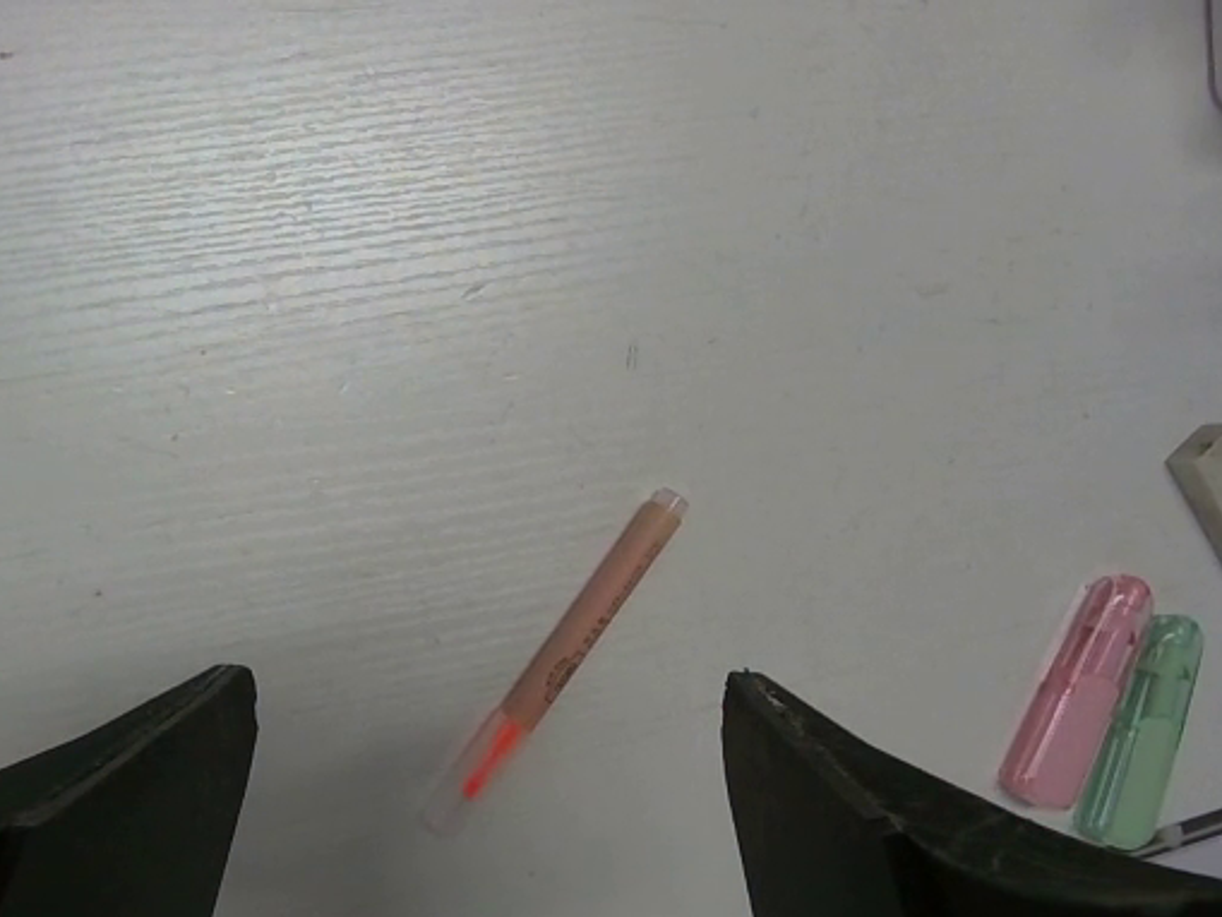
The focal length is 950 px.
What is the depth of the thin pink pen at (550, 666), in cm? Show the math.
True span: about 12.3 cm
Edge pixels: (431, 829), (677, 495)
Span in the image = sqrt((677 - 431)^2 + (829 - 495)^2) = 415 px
Depth = focal length * true span / span in the image = 950 * 12.3 / 415 = 28.2 cm
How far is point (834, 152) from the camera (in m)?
0.278
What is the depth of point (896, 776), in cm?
9.8
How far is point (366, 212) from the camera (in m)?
0.247
